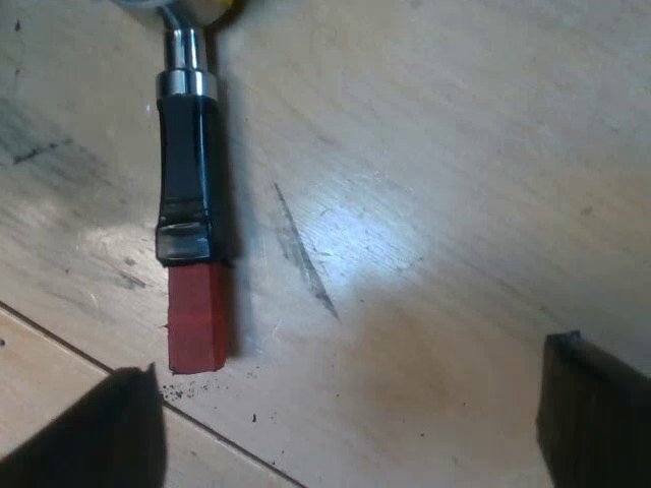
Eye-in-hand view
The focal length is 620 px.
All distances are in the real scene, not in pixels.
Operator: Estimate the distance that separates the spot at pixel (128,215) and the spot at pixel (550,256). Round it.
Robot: 19 cm
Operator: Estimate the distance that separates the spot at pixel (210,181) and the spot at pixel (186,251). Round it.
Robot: 3 cm
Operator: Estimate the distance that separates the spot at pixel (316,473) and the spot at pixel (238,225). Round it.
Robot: 12 cm
